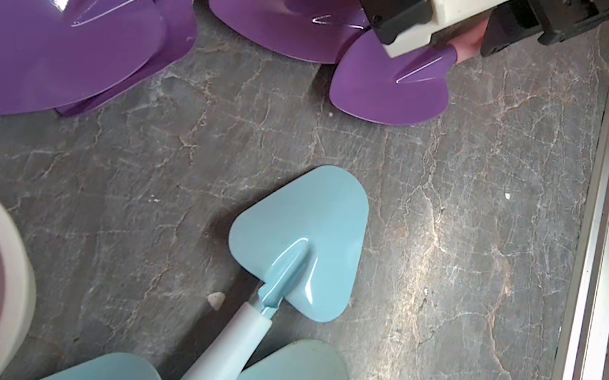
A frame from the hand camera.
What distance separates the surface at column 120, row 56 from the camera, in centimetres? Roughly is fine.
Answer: 26 centimetres.
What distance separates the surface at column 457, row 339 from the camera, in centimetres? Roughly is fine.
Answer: 27 centimetres.
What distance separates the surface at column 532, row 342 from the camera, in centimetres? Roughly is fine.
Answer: 29 centimetres.
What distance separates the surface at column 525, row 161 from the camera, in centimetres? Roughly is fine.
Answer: 32 centimetres.
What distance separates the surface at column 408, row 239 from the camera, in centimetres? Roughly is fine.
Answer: 28 centimetres.
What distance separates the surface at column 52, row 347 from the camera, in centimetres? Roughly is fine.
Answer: 23 centimetres.
